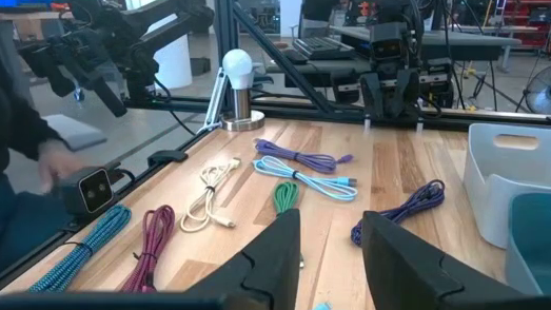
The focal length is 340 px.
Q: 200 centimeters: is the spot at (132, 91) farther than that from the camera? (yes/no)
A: no
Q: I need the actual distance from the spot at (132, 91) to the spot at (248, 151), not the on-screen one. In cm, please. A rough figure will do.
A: 42 centimeters
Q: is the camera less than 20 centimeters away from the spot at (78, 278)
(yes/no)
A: no
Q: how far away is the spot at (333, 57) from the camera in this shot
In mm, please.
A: 1122 millimeters.
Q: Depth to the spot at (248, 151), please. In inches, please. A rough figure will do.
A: Estimated at 24 inches.
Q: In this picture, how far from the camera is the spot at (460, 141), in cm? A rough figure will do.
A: About 62 centimeters from the camera.
